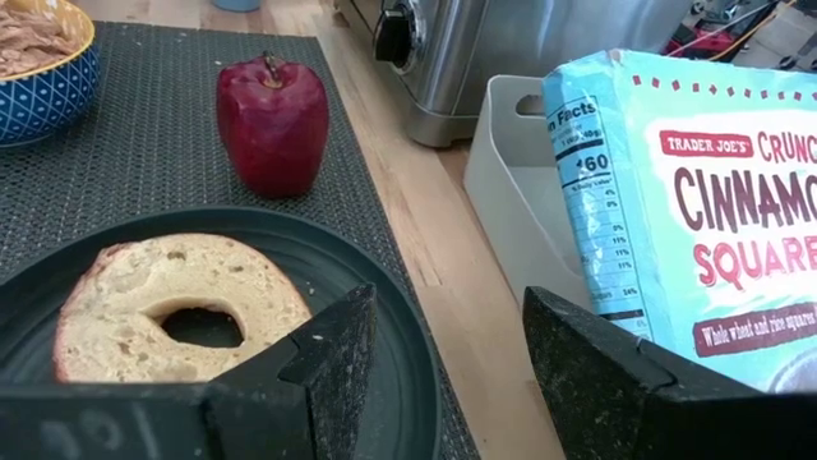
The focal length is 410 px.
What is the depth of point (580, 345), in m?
0.078
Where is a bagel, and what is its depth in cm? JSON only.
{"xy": [160, 275], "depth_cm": 18.7}
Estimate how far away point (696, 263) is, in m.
0.152
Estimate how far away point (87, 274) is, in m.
0.176
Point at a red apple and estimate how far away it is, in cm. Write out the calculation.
Position in the image: (271, 93)
Edge pixels: (273, 56), (273, 197)
Size in pixels = 197 - 56 = 141 px
Physical size ≈ 8.2 cm
Distance = focal length × physical size / size in pixels = 410 × 8.2 / 141 = 23.8 cm
